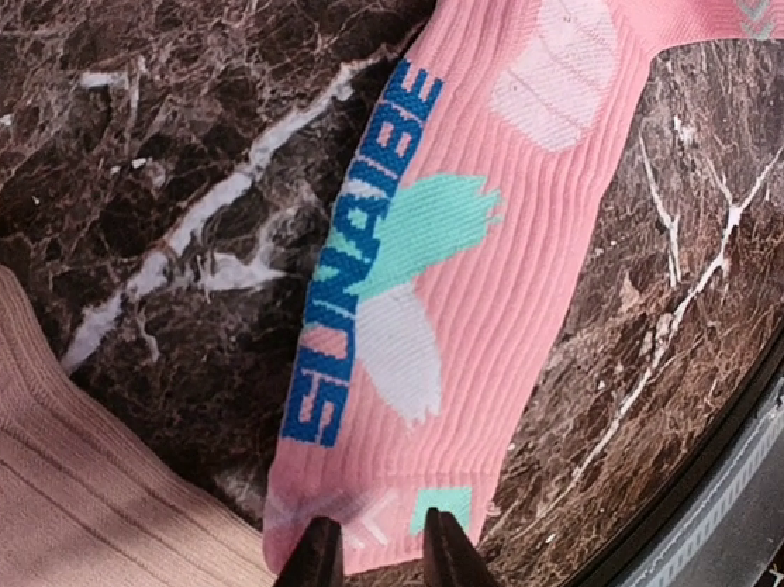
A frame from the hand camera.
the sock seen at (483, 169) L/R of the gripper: right
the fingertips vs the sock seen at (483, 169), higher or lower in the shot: lower
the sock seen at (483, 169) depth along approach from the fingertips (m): 0.059
